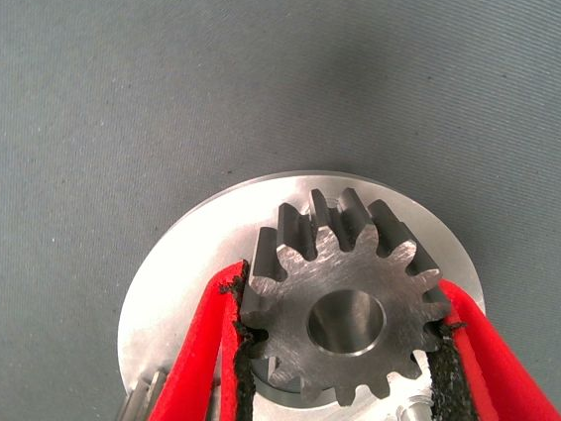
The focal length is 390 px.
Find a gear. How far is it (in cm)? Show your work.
Position in the image: (344, 294)
Endpoints: (250, 276), (436, 320)
Apparent size = sqrt((436 - 250)^2 + (320 - 276)^2) = 191 px
True size ≈ 3.8 cm
Distance from the camera = focal length * true size / apparent size = 390 * 3.8 / 191 = 7.8 cm
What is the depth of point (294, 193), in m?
0.124
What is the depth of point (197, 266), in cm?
12.8
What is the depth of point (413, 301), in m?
0.076
